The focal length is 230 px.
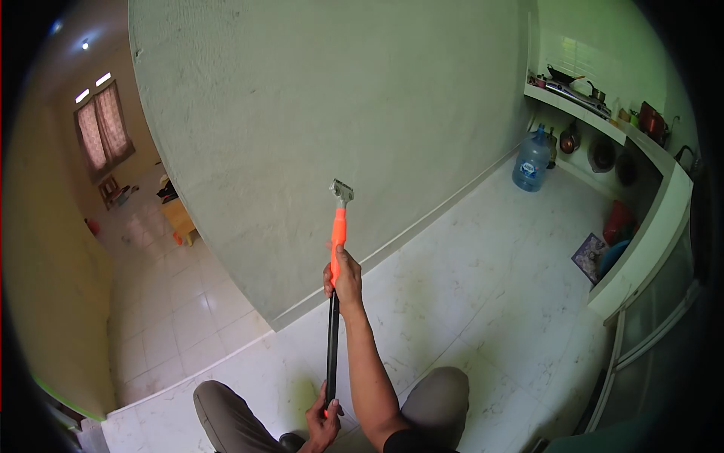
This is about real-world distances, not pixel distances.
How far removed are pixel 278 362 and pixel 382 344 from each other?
1.333ft

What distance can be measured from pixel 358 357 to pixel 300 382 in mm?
455

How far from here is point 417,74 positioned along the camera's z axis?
61.1cm

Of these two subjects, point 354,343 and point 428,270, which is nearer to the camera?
point 354,343

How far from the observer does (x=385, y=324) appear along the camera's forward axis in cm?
86.8

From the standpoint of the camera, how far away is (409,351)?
761 millimetres

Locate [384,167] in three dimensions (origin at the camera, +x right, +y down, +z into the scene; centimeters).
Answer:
(10.0, -19.3, 74.3)

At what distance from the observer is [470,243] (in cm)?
111.9

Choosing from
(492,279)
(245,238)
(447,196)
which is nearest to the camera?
(245,238)

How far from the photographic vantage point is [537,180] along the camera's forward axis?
53.43 inches

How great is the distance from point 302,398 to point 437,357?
0.509 metres

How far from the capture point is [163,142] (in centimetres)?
29.7

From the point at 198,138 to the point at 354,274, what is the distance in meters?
0.410

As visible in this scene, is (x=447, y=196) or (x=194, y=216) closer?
(x=194, y=216)

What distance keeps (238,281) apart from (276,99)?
1.593 ft

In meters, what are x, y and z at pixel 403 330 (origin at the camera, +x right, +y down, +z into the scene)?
(0.193, 0.405, 0.831)

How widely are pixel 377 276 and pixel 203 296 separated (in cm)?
103.1

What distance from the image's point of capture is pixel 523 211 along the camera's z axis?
4.125ft

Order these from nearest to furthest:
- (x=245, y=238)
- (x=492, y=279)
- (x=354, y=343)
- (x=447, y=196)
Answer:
(x=354, y=343), (x=245, y=238), (x=492, y=279), (x=447, y=196)

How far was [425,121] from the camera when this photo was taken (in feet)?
2.471

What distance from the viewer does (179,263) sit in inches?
54.49

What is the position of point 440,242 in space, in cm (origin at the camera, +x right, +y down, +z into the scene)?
(44.4, 8.1, 114.2)

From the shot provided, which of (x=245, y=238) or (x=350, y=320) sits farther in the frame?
(x=245, y=238)
